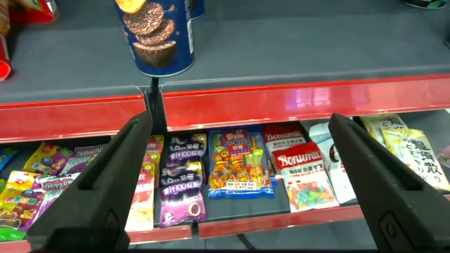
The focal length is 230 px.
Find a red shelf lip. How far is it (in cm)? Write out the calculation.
Position in the image: (277, 102)
Edges: (306, 83), (308, 119)
Size in pixels = sqrt((308 - 306)^2 + (119 - 83)^2) = 36 px
Actual size: about 3.9 cm
Depth = focal length * actual size / size in pixels = 230 * 3.9 / 36 = 24.9 cm
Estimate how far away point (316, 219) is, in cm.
58.1
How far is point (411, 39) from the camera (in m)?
0.29
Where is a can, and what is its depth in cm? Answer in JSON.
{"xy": [155, 20], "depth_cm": 20.1}
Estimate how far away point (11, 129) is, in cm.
23.7
